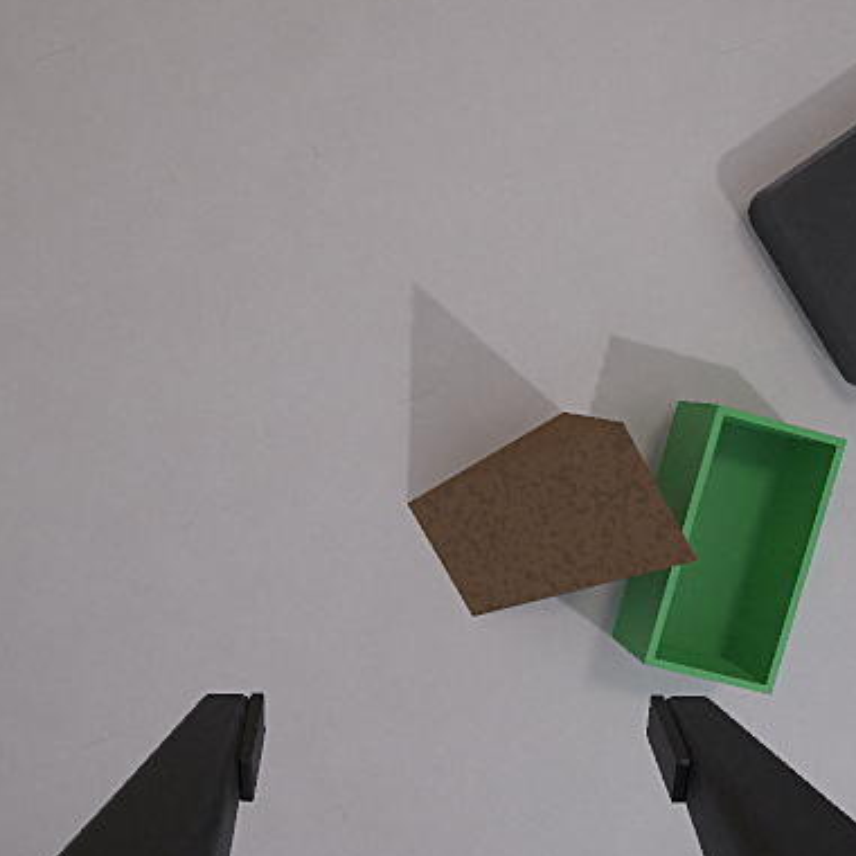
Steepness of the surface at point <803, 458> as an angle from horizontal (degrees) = 90°
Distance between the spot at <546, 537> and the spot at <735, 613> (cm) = 9.4cm
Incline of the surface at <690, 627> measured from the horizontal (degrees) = 0°
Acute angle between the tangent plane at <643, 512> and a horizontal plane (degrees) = 48°
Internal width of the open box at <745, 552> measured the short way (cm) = 4.1cm
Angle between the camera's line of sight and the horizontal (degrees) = 82°
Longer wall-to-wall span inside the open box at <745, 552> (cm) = 8.5cm
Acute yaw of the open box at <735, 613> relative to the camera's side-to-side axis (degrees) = 75°
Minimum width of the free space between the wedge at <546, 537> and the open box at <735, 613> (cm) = 0.6cm
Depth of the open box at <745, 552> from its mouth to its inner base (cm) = 3.6cm
